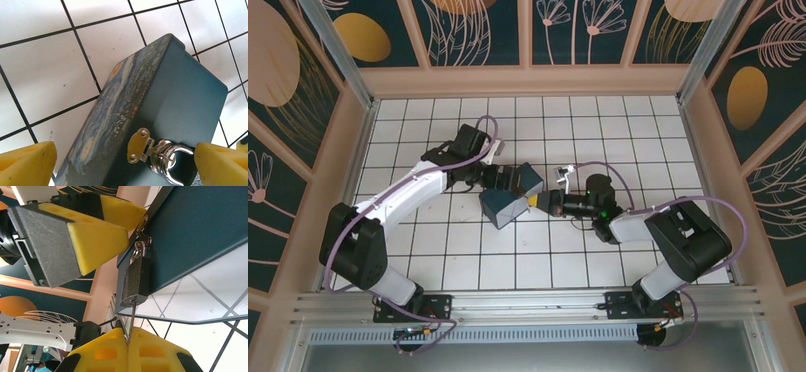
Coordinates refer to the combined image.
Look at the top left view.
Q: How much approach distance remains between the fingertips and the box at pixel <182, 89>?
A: 35 millimeters
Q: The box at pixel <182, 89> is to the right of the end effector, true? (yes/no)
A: yes
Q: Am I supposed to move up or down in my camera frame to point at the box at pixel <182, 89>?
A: up
